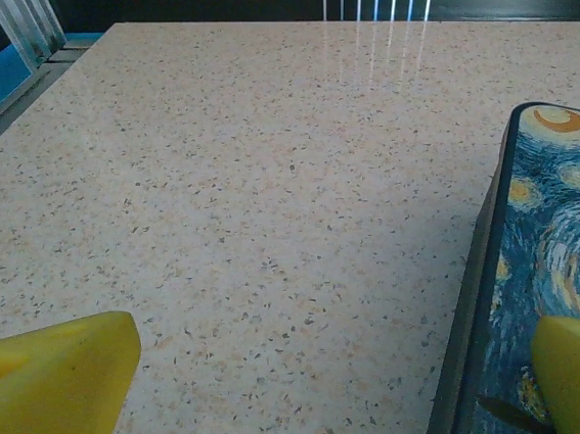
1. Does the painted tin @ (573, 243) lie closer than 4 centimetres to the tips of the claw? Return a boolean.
false
